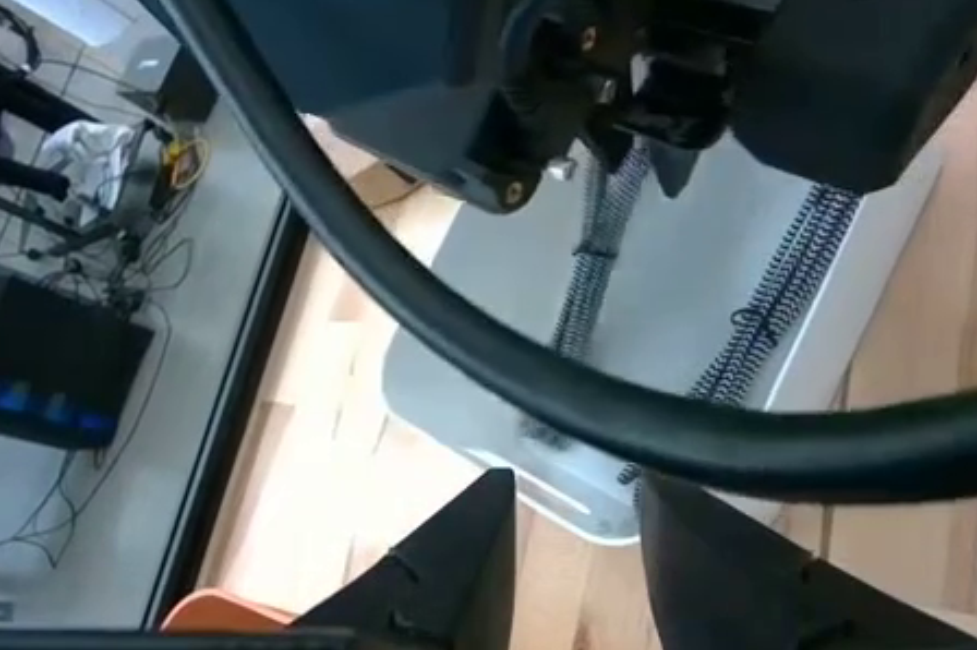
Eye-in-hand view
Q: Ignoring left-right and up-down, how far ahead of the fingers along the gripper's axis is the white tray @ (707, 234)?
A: 0.190 metres
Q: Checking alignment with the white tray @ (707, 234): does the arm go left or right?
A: right
